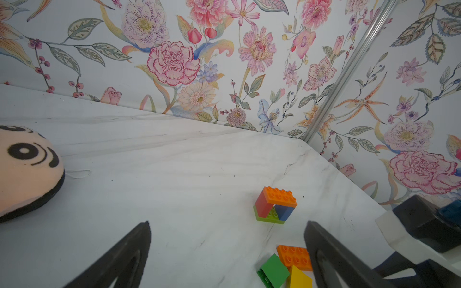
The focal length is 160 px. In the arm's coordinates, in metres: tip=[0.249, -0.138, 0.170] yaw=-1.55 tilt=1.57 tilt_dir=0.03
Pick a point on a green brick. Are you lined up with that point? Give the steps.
Green brick: at (272, 217)
Where the gripper would land, going straight down: below the image
Error right in the image ≈ 0.150 m
Error up in the image ≈ 0.165 m
Image right, in the arm's axes = (cos(yaw), sin(yaw)) = (cos(-1.55), sin(-1.55)) = (0.021, -1.000)
Image up, in the arm's axes = (-sin(yaw), cos(yaw)) = (1.000, 0.021)
Move = error right × image right + error up × image up = 0.150 × (0.021, -1.000) + 0.165 × (1.000, 0.021) = (0.168, -0.147) m
New position = tip + move = (0.249, -0.138) + (0.168, -0.147) = (0.417, -0.285) m
Distance to move = √(0.168² + (-0.147)²) = 0.223 m
Lined up (within 0.02 m)? 0.223 ≥ 0.02, so no
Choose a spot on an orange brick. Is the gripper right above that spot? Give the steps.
Orange brick: at (279, 197)
Where the gripper would land, going straight down: below the image
Error right in the image ≈ 0.139 m
Error up in the image ≈ 0.166 m
Image right, in the arm's axes = (cos(yaw), sin(yaw)) = (cos(-1.55), sin(-1.55)) = (0.021, -1.000)
Image up, in the arm's axes = (-sin(yaw), cos(yaw)) = (1.000, 0.021)
Move = error right × image right + error up × image up = 0.139 × (0.021, -1.000) + 0.166 × (1.000, 0.021) = (0.169, -0.136) m
New position = tip + move = (0.249, -0.138) + (0.169, -0.136) = (0.418, -0.274) m
Distance to move = √(0.169² + (-0.136)²) = 0.217 m
Lined up (within 0.02 m)? 0.217 ≥ 0.02, so no
